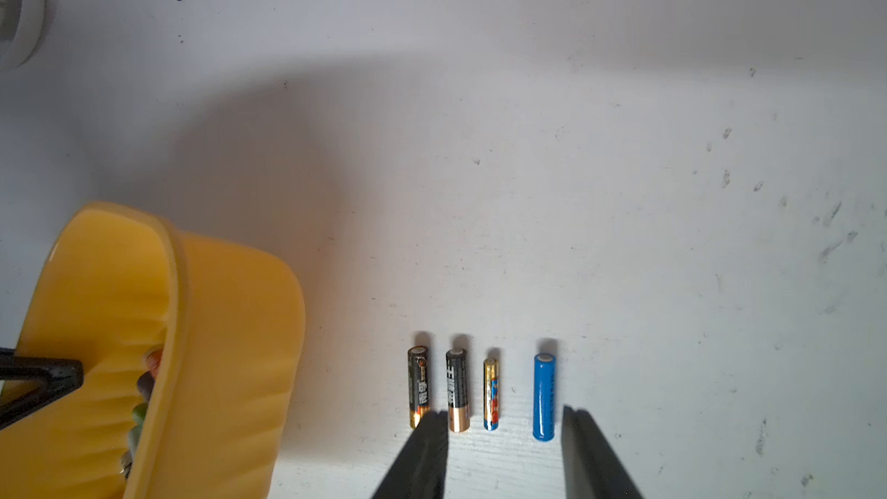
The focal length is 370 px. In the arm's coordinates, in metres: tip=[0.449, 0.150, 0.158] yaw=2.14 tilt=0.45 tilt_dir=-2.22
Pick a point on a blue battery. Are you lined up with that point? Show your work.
Blue battery: at (545, 360)
Spot straight below the gripper: (537, 297)
Offset right in the image: about 0.007 m
Offset up in the image: about -0.034 m
Image right, in the arm's axes = (cos(yaw), sin(yaw)) = (cos(2.14), sin(2.14)) = (-0.539, 0.842)
Image up, in the arm's axes = (-sin(yaw), cos(yaw)) = (-0.842, -0.539)
Move = offset right * image right + offset up * image up = 0.007 * (-0.539, 0.842) + (-0.034) * (-0.842, -0.539) = (0.025, 0.024) m
New position = tip + move = (0.449, 0.150) + (0.025, 0.024) = (0.474, 0.174) m
Distance to move = sqrt(0.025^2 + 0.024^2) = 0.035 m
Lined up (within 0.02 m)? 0.035 >= 0.02, so no
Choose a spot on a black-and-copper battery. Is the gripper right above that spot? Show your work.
Black-and-copper battery: at (458, 355)
Spot straight below the gripper: (537, 297)
Offset right in the image: about -0.049 m
Offset up in the image: about -0.036 m
Image right, in the arm's axes = (cos(yaw), sin(yaw)) = (cos(2.14), sin(2.14)) = (-0.539, 0.842)
Image up, in the arm's axes = (-sin(yaw), cos(yaw)) = (-0.842, -0.539)
Move = offset right * image right + offset up * image up = -0.049 * (-0.539, 0.842) + (-0.036) * (-0.842, -0.539) = (0.057, -0.022) m
New position = tip + move = (0.449, 0.150) + (0.057, -0.022) = (0.506, 0.128) m
Distance to move = sqrt(0.057^2 + (-0.022)^2) = 0.061 m
Lined up (within 0.02 m)? 0.061 >= 0.02, so no
